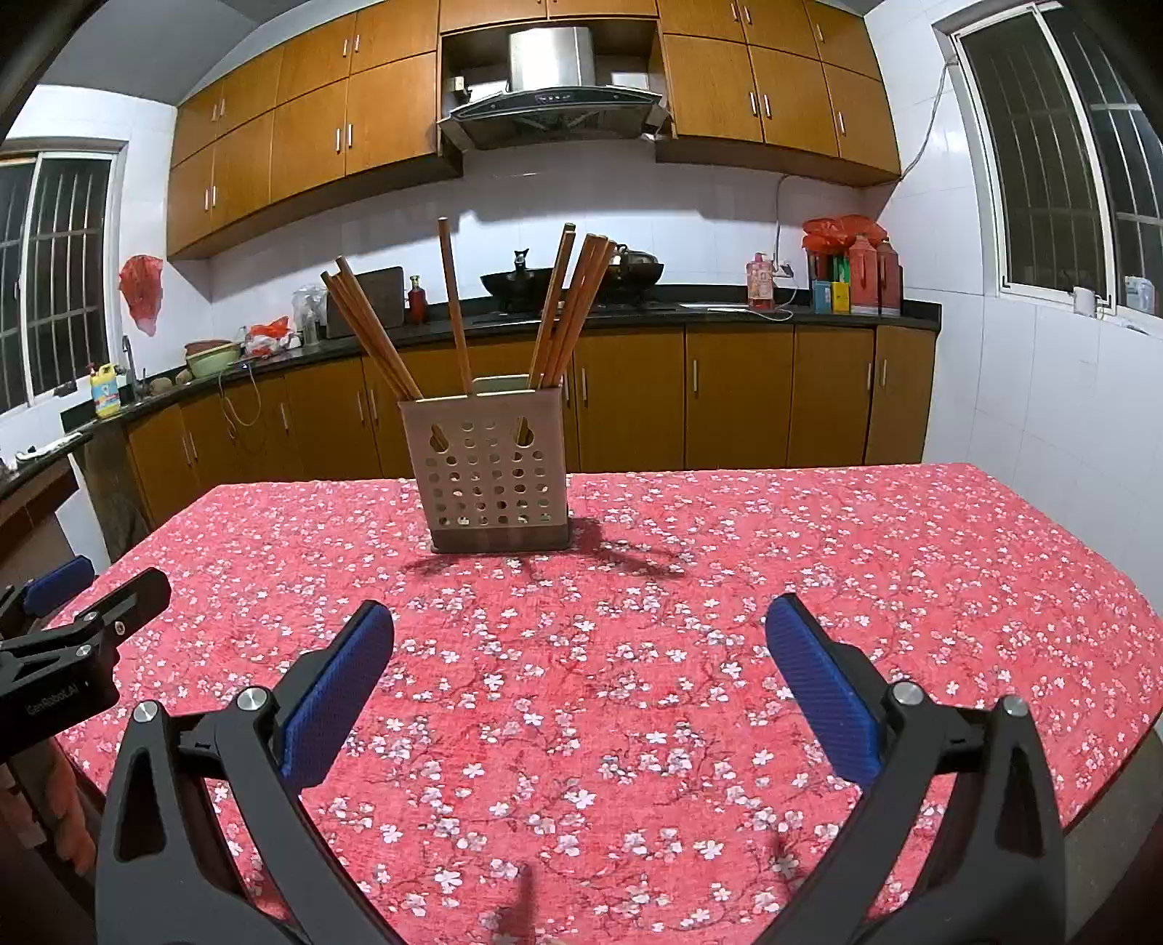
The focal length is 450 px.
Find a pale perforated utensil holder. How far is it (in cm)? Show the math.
Position in the image: (494, 487)
Edges: (478, 379), (489, 551)
Apparent size = sqrt((489 - 478)**2 + (551 - 379)**2) = 172 px
True size ~ 15.5 cm
Depth = focal length * true size / apparent size = 450 * 15.5 / 172 = 40.6 cm
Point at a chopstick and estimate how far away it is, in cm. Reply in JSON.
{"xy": [543, 342], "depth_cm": 31.3}
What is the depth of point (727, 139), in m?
1.344
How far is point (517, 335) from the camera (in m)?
1.431
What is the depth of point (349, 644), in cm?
8.7
